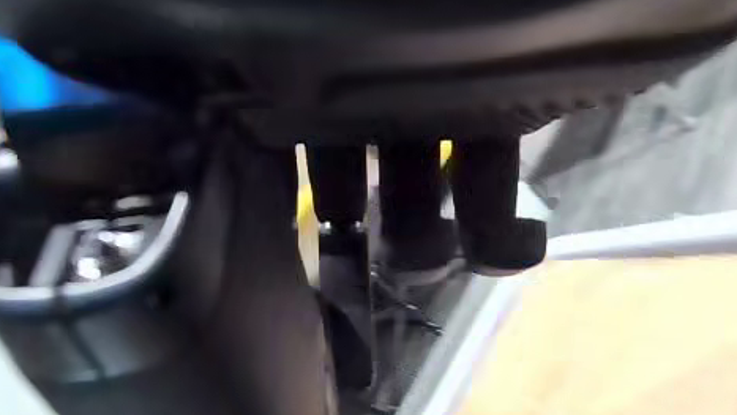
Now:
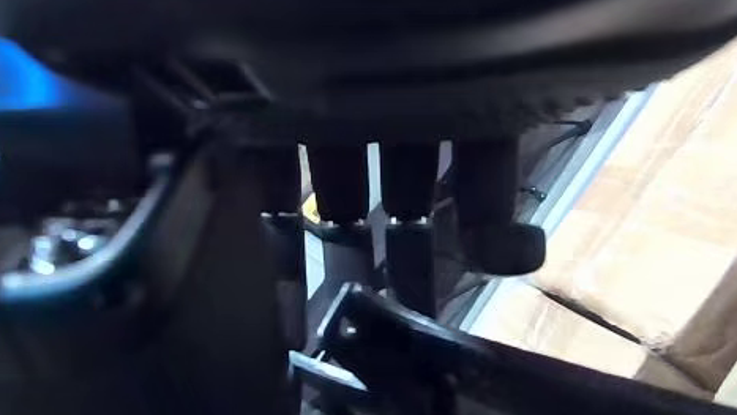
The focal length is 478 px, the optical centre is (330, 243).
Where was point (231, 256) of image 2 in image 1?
moved
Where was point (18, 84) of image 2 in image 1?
moved
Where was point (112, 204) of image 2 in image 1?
moved
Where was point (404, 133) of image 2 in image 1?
on the gripper
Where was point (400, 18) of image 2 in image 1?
on the gripper
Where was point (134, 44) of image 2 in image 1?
on the gripper
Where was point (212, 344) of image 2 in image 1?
on the gripper
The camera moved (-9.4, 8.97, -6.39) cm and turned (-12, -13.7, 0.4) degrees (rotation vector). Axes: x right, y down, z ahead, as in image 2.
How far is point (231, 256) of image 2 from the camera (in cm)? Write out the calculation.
Match in image 1: it moved, so can't triangulate
Depth ≈ 6.1 cm
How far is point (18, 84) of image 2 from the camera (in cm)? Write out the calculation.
Match in image 1: it moved, so can't triangulate
Depth ≈ 5.1 cm
